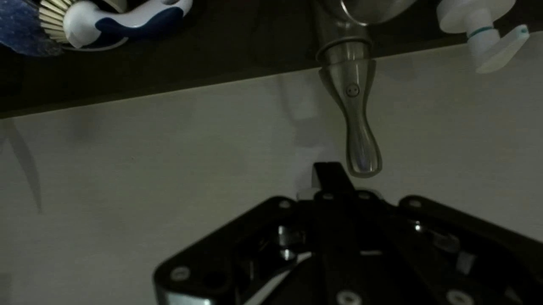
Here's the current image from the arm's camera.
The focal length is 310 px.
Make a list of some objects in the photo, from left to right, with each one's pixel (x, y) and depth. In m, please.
blue scrubbing sponge: [20, 30]; 0.322 m
white blue dish brush: [81, 23]; 0.325 m
metal faucet: [347, 71]; 0.252 m
white soap dispenser pump: [490, 53]; 0.255 m

